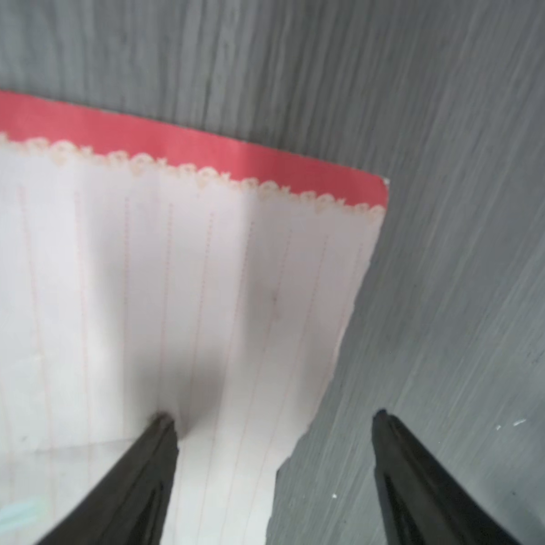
Q1. Turning the image 90 degrees counterclockwise, in which half would the white letter paper at x=109, y=282 land, bottom or top?
A1. bottom

Q2. Is a leftward sweep from the image centre the one that risks meeting the white letter paper at x=109, y=282?
A2. yes

